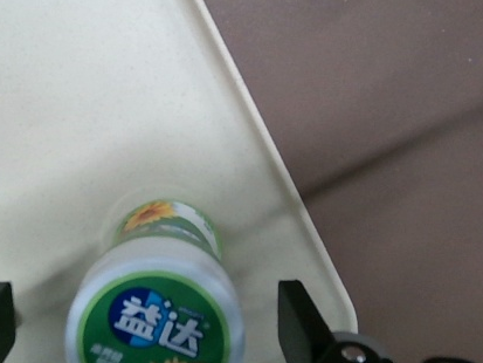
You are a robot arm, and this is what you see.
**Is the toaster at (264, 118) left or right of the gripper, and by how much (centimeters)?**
I can't spot any toaster.

**Before grasping the green gum at (153, 329), what lateral and vertical alignment move is needed (centimeters)?**
Right: 0.3 cm, then down: 0.2 cm.

**whats the distance gripper tips -> the cream tray at (69, 60)
(in centimeters)**
About 11.0 cm.

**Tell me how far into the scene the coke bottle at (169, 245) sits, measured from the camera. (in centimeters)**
I can't tell, because I don't see any coke bottle.

